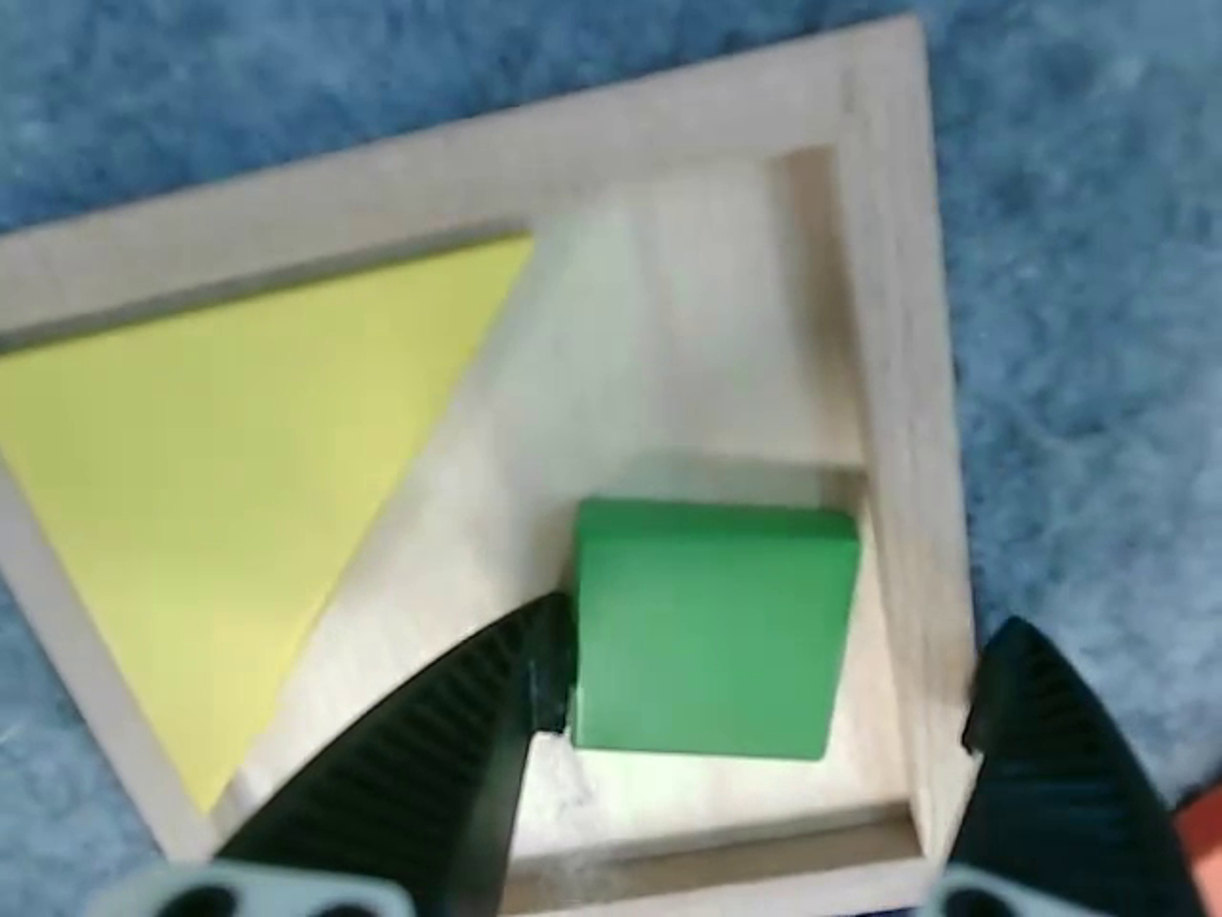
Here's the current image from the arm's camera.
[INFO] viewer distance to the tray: 90mm
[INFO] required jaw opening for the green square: 35mm
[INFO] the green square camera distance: 111mm
